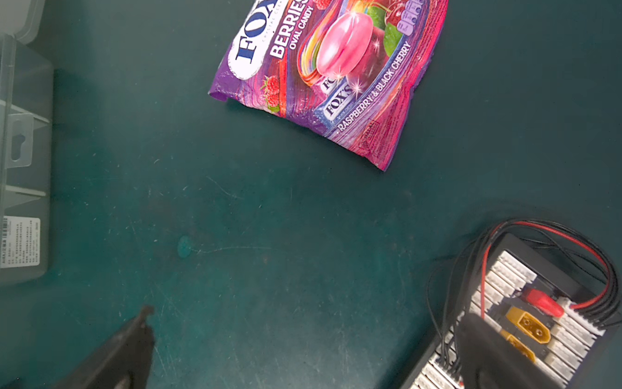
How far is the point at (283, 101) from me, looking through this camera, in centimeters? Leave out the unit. 22.6
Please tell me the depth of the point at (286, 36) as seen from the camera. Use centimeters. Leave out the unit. 22.4
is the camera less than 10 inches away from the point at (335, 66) yes
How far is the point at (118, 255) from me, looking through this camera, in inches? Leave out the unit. 10.0
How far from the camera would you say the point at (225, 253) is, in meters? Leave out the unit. 0.240
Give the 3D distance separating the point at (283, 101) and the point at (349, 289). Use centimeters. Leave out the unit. 13.3
